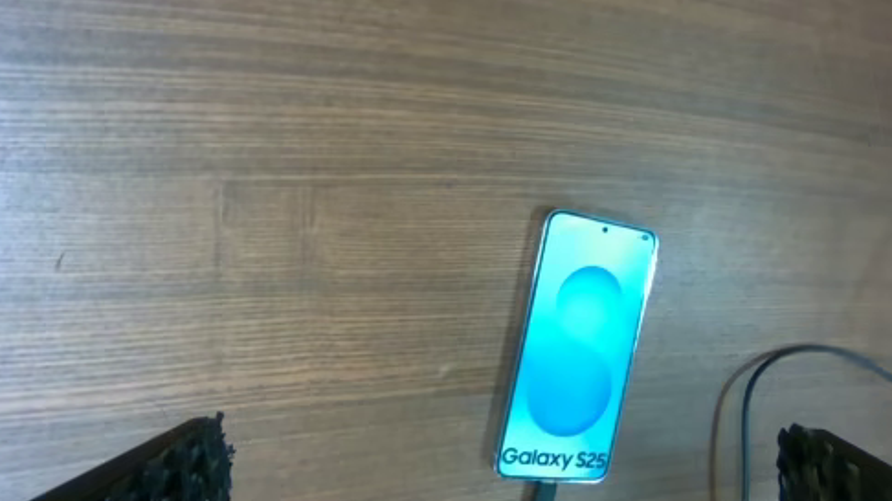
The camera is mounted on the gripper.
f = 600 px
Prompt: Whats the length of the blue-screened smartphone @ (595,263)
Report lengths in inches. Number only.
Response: 5.7

